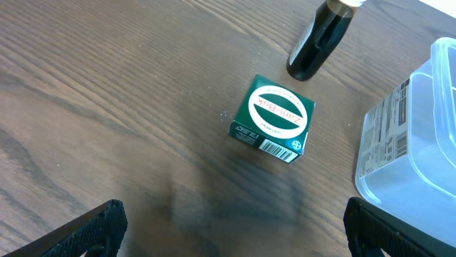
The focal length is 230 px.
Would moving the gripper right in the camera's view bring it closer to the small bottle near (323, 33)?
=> yes
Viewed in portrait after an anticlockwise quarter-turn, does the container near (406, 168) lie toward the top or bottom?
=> top
